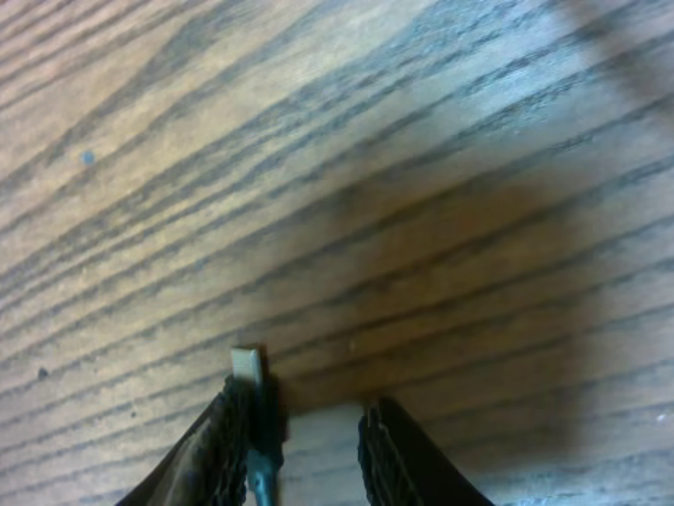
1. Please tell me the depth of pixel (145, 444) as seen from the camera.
About 0.117 m.
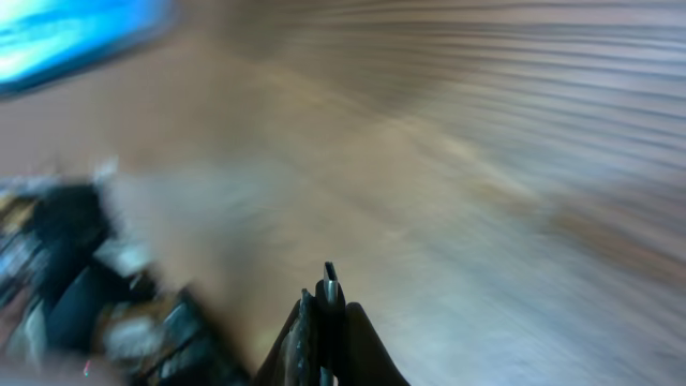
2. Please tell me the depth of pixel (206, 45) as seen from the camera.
About 0.432 m.
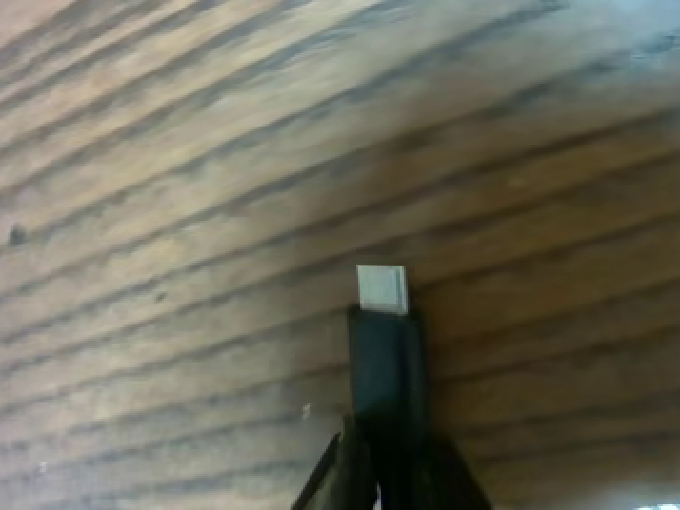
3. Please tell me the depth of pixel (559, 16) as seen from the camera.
About 0.081 m.
